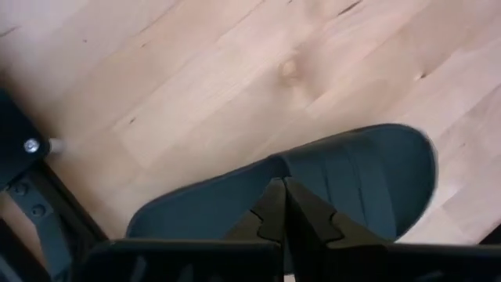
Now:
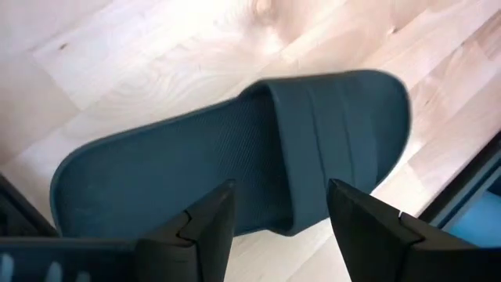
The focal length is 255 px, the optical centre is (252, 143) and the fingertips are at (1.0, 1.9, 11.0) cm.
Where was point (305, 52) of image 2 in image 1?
[329, 106]
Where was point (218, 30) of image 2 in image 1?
[248, 96]
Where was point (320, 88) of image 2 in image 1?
[331, 153]
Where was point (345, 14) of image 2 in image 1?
[368, 67]
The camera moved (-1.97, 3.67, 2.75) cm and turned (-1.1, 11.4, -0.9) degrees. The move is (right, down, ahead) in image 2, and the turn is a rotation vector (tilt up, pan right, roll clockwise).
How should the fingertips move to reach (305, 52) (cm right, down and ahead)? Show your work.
Match in image 1: (329, 106)
Lens distortion: small
Without the rotation = (329, 106) rotated by (1.1, -11.4, 0.9) degrees = (277, 103)
Shift in y = 103 − 52 = 51 px
Pixels from centre = 103 − 143 = -40 px
Depth = (focal length × move down − pixels from centre × move ahead) ÷ shift = (255 × 3.67 − (-40) × 2.75) ÷ 51 = (935.85 − (-110)) ÷ 51 = 1045.85 ÷ 51 = 20.5 cm
Right of the camera = (x − centre x) × depth ÷ focal length = (305 − 252) × 20.5 ÷ 255 = 4.3 cm
Down from the camera = (y − centre y) × depth ÷ focal length = (52 − 143) × 20.5 ÷ 255 = -7.3 cm
From the fingertips = (right, down, depth) − fingertips = (4.3, -7.3, 20.5) − (1.0, 1.9, 11.0) = (3.3, -9.2, 9.5) cm
Would closing now pinch that exact spot? no
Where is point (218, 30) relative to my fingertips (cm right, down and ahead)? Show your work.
Match in image 1: (248, 96)
Lens distortion: small
Without the rotation = (248, 96) rotated by (1.1, -11.4, 0.9) degrees = (197, 89)
Shift in y = 89 − 30 = 59 px
Pixels from centre = 89 − 143 = -54 px
Depth = (focal length × move down − pixels from centre × move ahead) ÷ shift = (255 × 3.67 − (-54) × 2.75) ÷ 59 = (935.85 − (-148.5)) ÷ 59 = 1084.35 ÷ 59 = 18.4 cm
Right of the camera = (x − centre x) × depth ÷ focal length = (218 − 252) × 18.4 ÷ 255 = -2.5 cm
Down from the camera = (y − centre y) × depth ÷ focal length = (30 − 143) × 18.4 ÷ 255 = -8.2 cm
From the fingertips = (right, down, depth) − fingertips = (-2.5, -8.2, 18.4) − (1.0, 1.9, 11.0) = (-3.5, -10.1, 7.4) cm
Would closing now pinch that exact spot? no
